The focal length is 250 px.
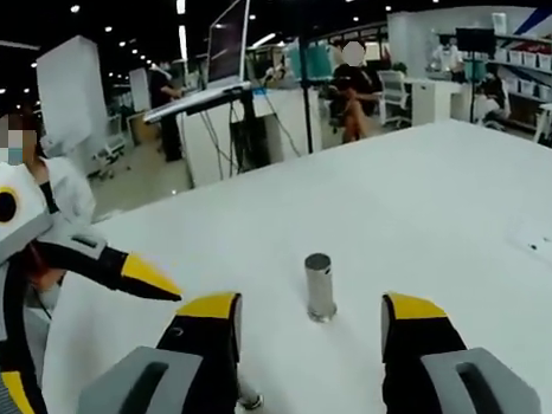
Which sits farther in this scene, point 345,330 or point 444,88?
point 444,88

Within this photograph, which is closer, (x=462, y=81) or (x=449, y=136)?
(x=449, y=136)

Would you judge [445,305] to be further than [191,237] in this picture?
No

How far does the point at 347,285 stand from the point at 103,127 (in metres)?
4.484

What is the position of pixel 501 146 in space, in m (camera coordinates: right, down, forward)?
(0.612, -0.153, 0.463)

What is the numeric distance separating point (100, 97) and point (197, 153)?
2970 millimetres

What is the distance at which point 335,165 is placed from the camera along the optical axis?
487 millimetres

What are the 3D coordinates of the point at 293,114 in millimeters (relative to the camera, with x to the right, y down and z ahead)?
(138, -782, 2015)

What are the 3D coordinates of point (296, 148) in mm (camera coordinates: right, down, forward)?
(179, -511, 2148)

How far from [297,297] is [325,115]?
95.84 inches

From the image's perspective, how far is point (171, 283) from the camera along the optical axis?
16.8 centimetres

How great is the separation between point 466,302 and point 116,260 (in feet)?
0.958

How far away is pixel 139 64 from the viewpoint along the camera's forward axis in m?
3.812

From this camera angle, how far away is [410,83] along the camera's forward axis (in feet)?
9.555

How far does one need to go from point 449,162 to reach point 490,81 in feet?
14.181

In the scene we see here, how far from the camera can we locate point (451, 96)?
2.743m

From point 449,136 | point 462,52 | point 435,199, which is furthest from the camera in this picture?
point 462,52

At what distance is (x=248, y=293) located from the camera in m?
0.240

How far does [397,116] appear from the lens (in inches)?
131.27

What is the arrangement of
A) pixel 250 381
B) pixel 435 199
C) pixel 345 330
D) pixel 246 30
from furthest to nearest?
pixel 246 30, pixel 435 199, pixel 345 330, pixel 250 381

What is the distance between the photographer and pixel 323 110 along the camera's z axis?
2.374m

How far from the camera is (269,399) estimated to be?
0.467ft

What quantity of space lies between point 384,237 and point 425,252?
0.181 ft
